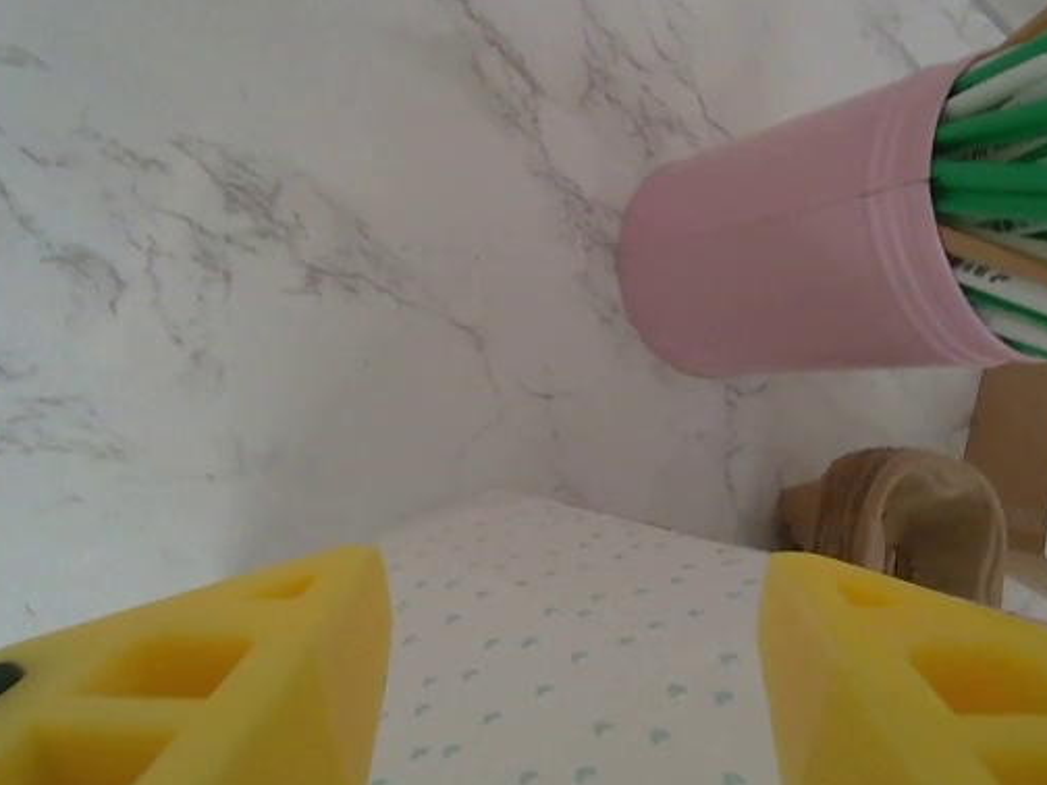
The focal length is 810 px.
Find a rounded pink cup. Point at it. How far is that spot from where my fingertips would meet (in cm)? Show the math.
Where the fingertips would meet: at (576, 594), depth ~ 9.5 cm
Rounded pink cup: at (782, 250), depth ~ 28.2 cm
Ahead = object depth - fingertip depth = 28.2 - 9.5 = 18.7 cm
Right of the fingertips ~ 7.4 cm
Down from the fingertips ~ -6.1 cm
Total distance = sqrt(ahead**2 + right**2 + down**2) = sqrt(18.7**2 + 7.4**2 + (-6.1)**2) = 21.0 cm
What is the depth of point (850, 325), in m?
0.276
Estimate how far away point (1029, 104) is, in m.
0.198
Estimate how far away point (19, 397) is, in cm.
24.4
